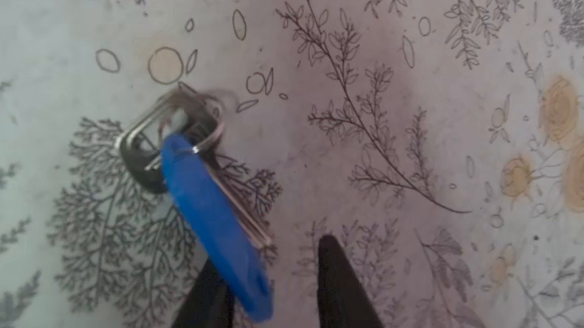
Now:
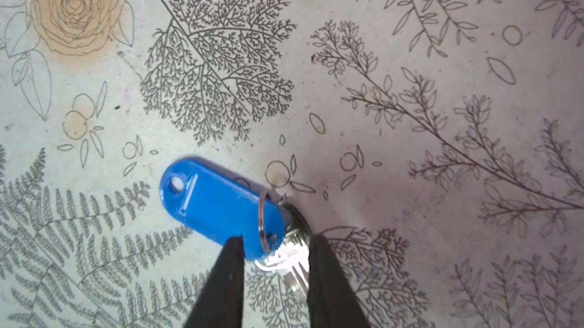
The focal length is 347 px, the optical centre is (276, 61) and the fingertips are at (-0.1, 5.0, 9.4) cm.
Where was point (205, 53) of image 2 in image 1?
out of view
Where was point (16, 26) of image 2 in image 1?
out of view
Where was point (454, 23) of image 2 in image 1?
out of view
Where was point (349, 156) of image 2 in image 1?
[258, 77]
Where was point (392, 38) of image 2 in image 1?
out of view
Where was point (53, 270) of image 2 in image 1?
out of view
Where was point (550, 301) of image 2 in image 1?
[371, 267]
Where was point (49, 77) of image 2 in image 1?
out of view
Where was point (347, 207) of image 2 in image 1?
[235, 134]
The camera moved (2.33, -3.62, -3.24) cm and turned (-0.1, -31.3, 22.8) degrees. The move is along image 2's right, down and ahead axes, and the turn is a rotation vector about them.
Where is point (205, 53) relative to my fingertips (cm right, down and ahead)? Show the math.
Same point in image 1: out of view, so can't triangulate
Depth by eye ≈ 12.8 cm
Right of the camera = (x − centre x) × depth ÷ focal length = (205 − 276) × 12.8 ÷ 347 = -2.6 cm
Down from the camera = (y − centre y) × depth ÷ focal length = (53 − 61) × 12.8 ÷ 347 = -0.3 cm
From the fingertips = (right, down, depth) − fingertips = (-2.6, -0.3, 12.8) − (-0.1, 5.0, 9.4) = (-2.5, -5.3, 3.4) cm
Between the fingers? no
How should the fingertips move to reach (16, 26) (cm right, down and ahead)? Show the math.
Same point in image 1: out of view, so can't triangulate
Depth by eye ≈ 13.8 cm
Right of the camera = (x − centre x) × depth ÷ focal length = (16 − 276) × 13.8 ÷ 347 = -10.3 cm
Down from the camera = (y − centre y) × depth ÷ focal length = (26 − 61) × 13.8 ÷ 347 = -1.4 cm
From the fingertips = (right, down, depth) − fingertips = (-10.3, -1.4, 13.8) − (-0.1, 5.0, 9.4) = (-10.2, -6.4, 4.4) cm
Between the fingers? no
